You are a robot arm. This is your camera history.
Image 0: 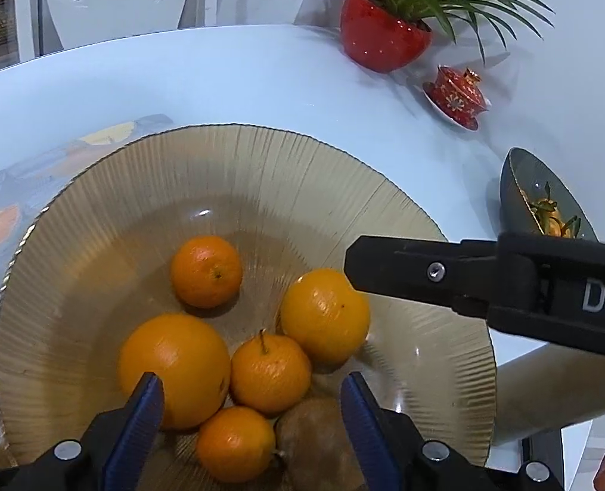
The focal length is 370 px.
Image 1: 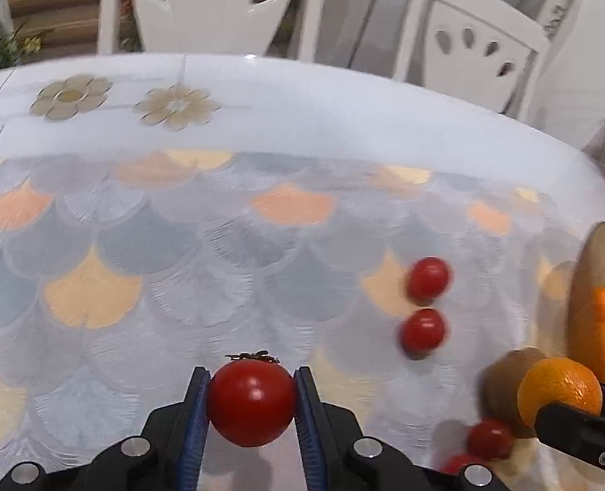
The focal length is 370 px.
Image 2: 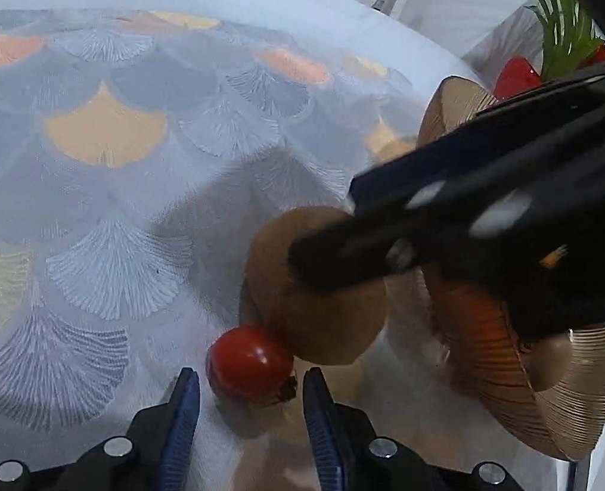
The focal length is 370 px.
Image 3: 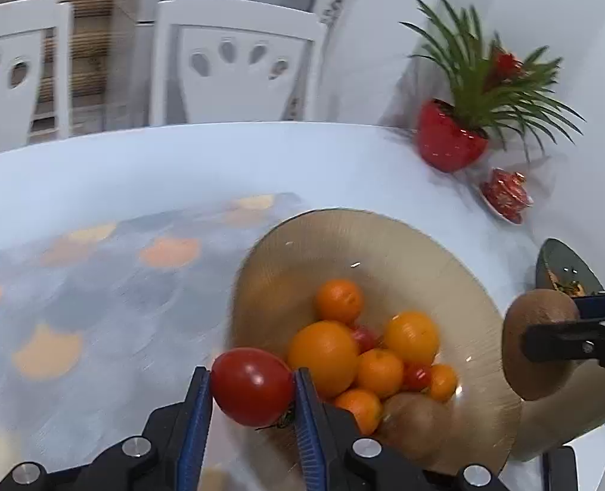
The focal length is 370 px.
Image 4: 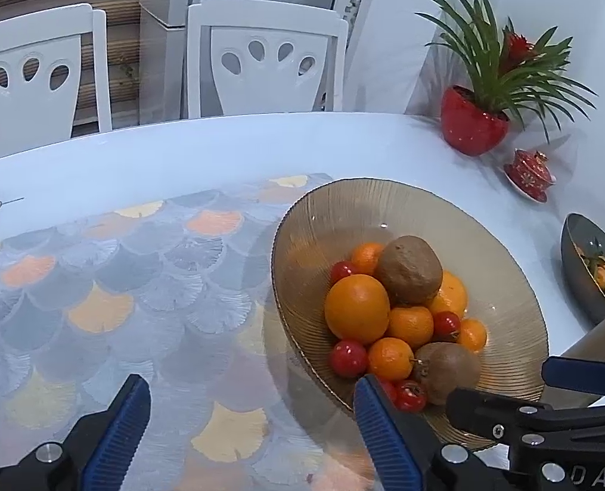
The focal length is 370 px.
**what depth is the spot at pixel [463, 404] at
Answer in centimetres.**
It's 13.2 centimeters away.

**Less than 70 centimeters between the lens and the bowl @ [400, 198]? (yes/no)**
yes

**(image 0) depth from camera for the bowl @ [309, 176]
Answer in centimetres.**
Somewhere near 24.7 centimeters.

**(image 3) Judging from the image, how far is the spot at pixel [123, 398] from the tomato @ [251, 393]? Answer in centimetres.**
They're about 17.4 centimeters apart.

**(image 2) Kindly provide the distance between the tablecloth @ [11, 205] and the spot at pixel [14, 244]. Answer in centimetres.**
Roughly 1.6 centimeters.

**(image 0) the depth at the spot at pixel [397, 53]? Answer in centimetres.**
Approximately 52.0 centimeters.

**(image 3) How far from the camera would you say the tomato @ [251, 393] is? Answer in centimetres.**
Around 10.6 centimeters.

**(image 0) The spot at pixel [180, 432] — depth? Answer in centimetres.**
Maybe 17.4 centimeters.

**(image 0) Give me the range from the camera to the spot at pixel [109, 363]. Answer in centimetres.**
17.5 centimeters.

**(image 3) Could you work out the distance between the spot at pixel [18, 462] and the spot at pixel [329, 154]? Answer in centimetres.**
The distance is about 56.3 centimeters.

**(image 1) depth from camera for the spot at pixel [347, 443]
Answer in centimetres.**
8.0 centimeters, roughly.

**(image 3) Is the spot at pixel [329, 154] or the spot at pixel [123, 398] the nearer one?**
Pretty sure it's the spot at pixel [123, 398].

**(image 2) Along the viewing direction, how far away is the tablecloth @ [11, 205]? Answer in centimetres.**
Maybe 10.5 centimeters.

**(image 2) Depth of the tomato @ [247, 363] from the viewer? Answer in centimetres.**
It's roughly 11.3 centimeters from the lens.

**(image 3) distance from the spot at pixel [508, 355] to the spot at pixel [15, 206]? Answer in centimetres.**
They're about 45.5 centimeters apart.

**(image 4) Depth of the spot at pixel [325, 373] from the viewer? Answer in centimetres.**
Depth: 26.6 centimeters.

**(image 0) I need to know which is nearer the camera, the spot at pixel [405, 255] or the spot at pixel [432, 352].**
The spot at pixel [405, 255] is closer to the camera.

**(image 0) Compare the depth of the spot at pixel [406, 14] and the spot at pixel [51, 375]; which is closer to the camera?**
The spot at pixel [51, 375] is in front.

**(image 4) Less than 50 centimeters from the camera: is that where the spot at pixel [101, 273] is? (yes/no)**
yes

